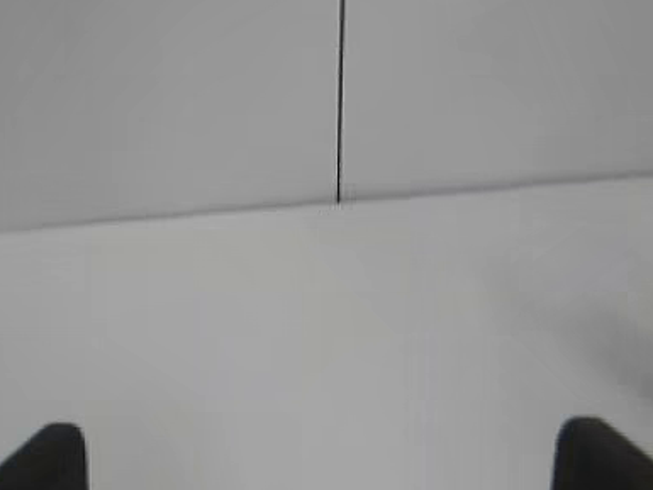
For my depth test, please say which of the spot at pixel (394, 63) and the spot at pixel (228, 451) is the farther object. -> The spot at pixel (394, 63).
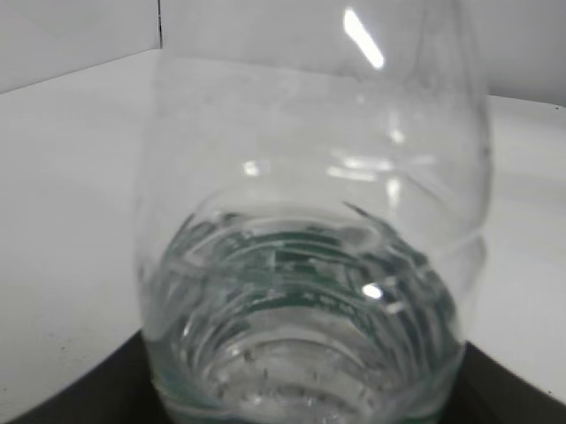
For my depth test, please say which of the spot at pixel (128, 374) and the spot at pixel (31, 196) is the farther object. -> The spot at pixel (31, 196).
